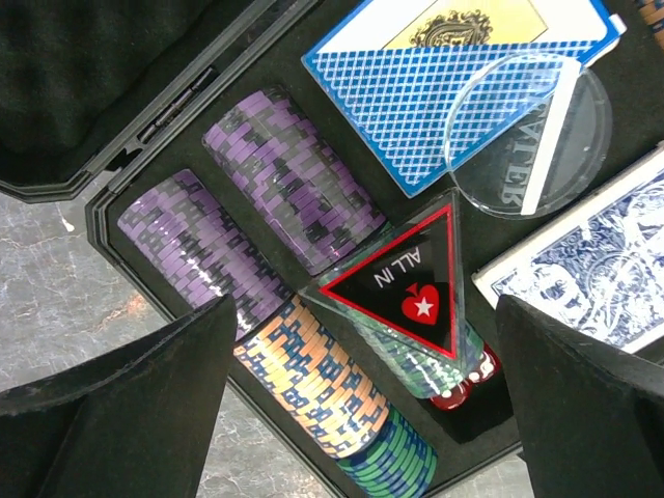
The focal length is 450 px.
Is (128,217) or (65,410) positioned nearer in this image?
(65,410)

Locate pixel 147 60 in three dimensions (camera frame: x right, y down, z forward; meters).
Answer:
(-0.071, -0.074, 0.181)

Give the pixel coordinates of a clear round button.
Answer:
(531, 136)

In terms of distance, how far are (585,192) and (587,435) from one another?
0.11m

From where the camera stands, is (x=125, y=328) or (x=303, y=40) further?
(x=125, y=328)

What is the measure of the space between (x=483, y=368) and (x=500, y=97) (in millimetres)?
116

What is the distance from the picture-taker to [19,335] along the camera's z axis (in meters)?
0.29

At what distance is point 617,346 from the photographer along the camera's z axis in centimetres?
17.1

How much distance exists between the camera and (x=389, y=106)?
0.16m

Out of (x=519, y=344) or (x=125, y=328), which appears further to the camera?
(x=125, y=328)

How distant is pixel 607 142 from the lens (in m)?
0.15

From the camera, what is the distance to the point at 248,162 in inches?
6.53

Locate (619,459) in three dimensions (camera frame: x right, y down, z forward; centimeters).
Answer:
(4.9, 3.6, 7.2)

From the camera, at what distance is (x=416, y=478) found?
0.20 metres

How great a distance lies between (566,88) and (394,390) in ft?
0.46

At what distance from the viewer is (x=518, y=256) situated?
0.549ft

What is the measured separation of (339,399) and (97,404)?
12.6cm

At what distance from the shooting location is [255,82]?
17.4 centimetres
